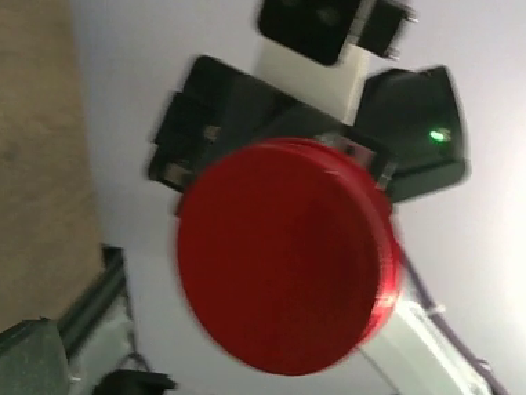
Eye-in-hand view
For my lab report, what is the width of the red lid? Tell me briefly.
About 2.4 inches across.
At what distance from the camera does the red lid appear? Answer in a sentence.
It's roughly 5.5 inches from the lens.
